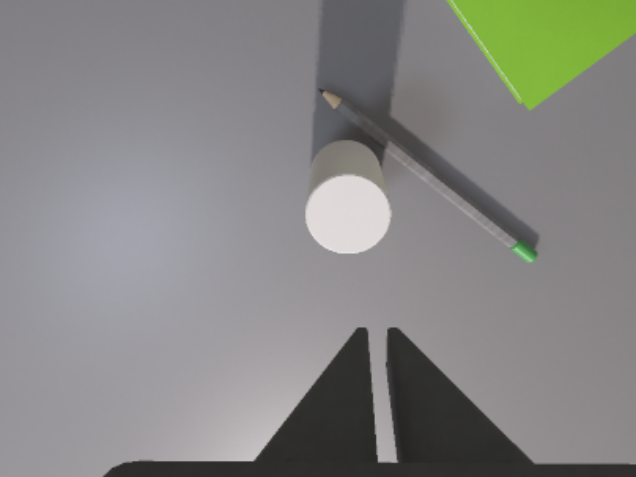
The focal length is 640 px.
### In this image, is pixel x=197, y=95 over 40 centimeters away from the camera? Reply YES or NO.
NO

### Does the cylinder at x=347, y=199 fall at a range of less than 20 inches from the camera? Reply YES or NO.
YES

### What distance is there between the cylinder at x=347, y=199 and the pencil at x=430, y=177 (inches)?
It comes to 2.7 inches.

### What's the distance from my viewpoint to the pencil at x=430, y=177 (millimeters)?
Maybe 315 millimeters.

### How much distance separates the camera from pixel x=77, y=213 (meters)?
Somewhere near 0.334 meters.

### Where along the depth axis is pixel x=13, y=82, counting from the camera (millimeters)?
Its depth is about 309 millimeters.

